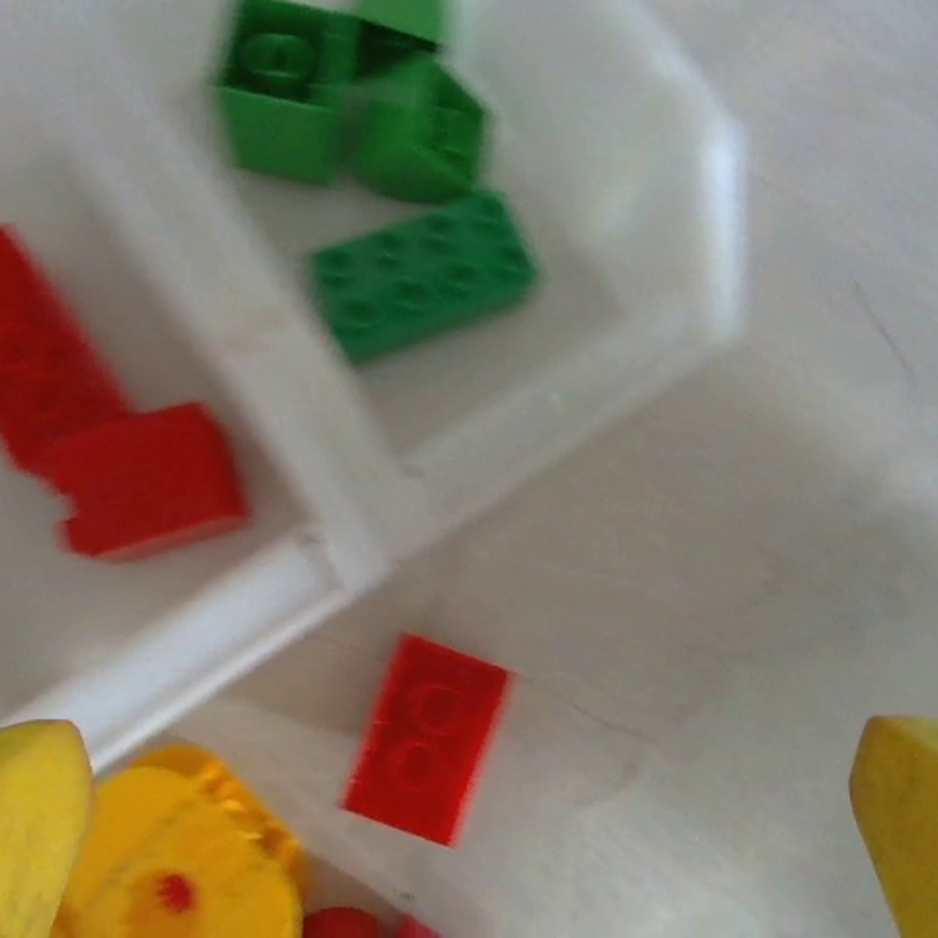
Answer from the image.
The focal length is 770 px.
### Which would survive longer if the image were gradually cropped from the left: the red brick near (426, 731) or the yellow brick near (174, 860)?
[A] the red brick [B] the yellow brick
A

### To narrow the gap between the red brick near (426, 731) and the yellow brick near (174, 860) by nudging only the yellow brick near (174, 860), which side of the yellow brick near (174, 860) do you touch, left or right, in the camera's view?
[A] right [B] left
B

